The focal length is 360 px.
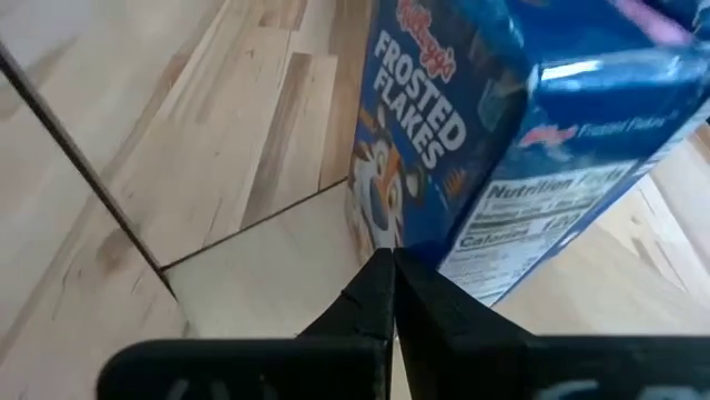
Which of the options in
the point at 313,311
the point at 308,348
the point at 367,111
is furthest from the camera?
the point at 313,311

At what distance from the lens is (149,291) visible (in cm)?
19.7

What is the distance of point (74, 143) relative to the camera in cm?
25.3

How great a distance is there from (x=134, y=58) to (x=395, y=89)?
31.5 centimetres

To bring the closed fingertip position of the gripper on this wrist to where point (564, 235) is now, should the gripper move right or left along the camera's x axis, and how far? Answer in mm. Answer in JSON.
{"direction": "right", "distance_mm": 51}

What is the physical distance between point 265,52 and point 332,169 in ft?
0.523

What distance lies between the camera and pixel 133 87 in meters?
0.295

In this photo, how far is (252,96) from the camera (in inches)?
11.96

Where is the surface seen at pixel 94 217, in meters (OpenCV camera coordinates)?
(-0.165, 0.010, 0.220)

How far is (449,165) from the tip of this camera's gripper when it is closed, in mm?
37

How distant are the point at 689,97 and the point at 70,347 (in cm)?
25.2

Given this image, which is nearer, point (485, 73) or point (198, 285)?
point (485, 73)

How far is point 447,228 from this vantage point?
92mm

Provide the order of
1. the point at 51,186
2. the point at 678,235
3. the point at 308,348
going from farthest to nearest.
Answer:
1. the point at 678,235
2. the point at 51,186
3. the point at 308,348

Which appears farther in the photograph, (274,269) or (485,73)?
(274,269)

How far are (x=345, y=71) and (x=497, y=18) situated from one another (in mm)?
288

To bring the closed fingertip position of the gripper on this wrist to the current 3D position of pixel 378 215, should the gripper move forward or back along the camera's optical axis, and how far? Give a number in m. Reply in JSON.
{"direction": "forward", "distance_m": 0.026}

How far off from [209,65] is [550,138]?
0.327 meters

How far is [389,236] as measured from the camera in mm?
127

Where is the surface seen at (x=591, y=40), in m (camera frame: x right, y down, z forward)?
(0.043, -0.030, 0.067)

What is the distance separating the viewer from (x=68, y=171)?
0.238 metres

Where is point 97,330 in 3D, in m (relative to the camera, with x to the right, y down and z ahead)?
(-0.135, 0.066, 0.182)

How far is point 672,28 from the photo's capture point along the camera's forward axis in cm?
7.4

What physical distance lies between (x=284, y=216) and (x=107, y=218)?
125 millimetres

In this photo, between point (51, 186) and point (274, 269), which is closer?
point (274, 269)

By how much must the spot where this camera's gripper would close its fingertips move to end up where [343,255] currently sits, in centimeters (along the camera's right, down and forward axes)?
(-2.0, 0.7, 6.3)

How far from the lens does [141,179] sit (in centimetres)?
24.1
